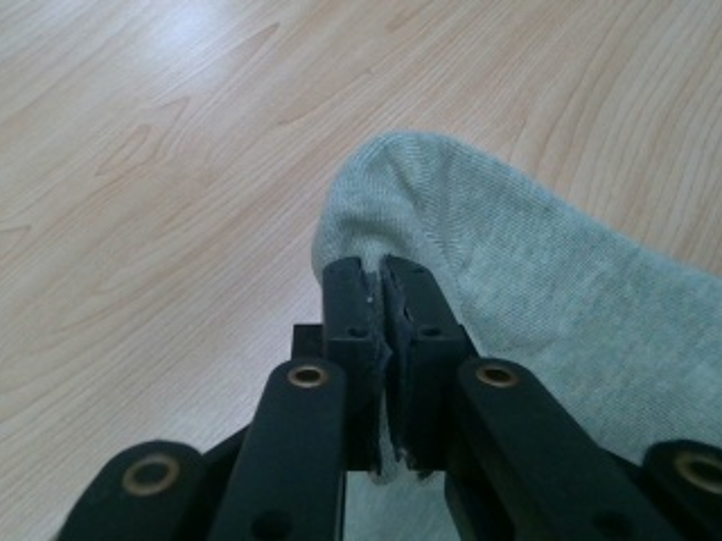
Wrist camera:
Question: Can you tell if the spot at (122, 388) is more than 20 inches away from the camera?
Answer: No.

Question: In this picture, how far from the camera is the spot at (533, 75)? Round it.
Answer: 10 inches.

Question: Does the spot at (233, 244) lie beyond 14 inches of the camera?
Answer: No.

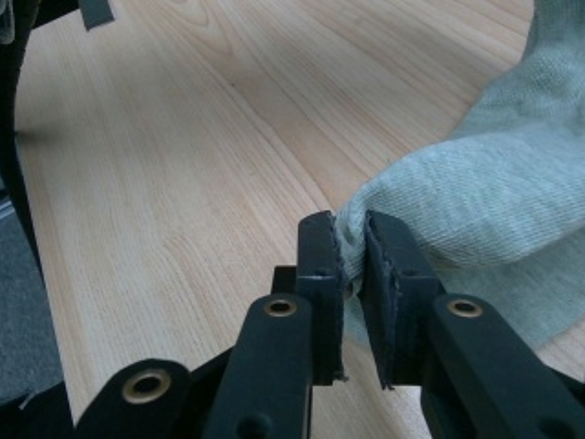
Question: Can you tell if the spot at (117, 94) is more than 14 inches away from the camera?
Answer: No.

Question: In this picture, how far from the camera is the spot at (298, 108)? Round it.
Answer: 8 inches.

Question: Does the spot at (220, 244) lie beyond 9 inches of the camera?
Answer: No.

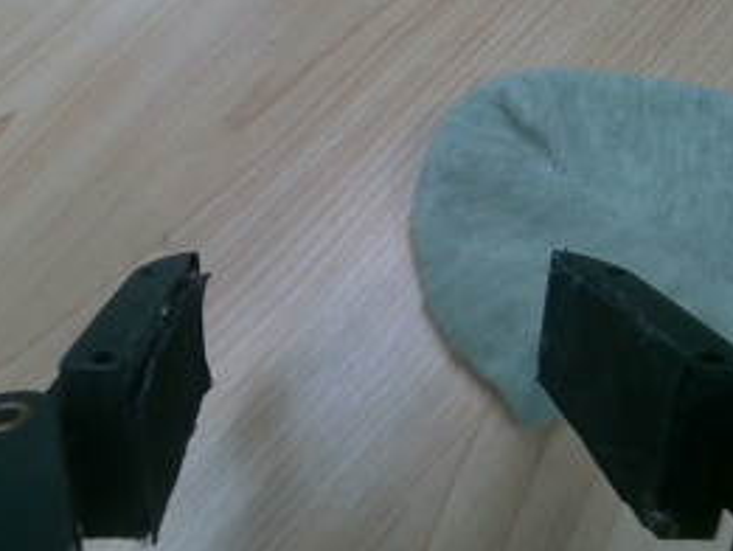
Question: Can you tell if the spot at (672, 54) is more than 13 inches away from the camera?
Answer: No.

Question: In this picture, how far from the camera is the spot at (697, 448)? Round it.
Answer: 3 inches.

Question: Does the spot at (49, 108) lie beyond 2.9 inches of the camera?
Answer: Yes.

